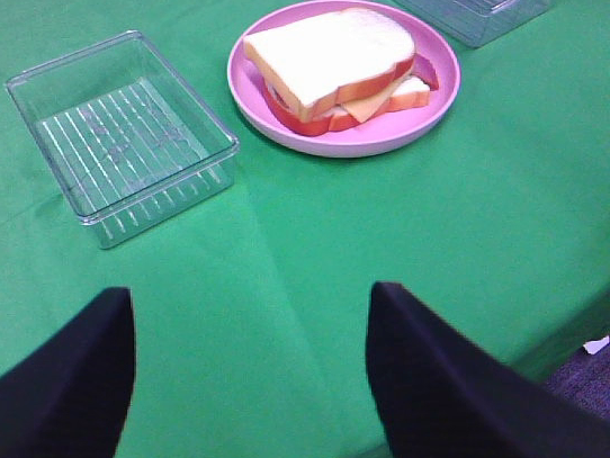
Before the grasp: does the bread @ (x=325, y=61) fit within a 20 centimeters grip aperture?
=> Yes.
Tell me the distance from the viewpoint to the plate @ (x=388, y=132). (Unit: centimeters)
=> 49 centimeters.
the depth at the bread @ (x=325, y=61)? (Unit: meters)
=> 0.49 meters.
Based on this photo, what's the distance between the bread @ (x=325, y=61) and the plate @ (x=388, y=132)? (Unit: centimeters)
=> 8 centimeters.
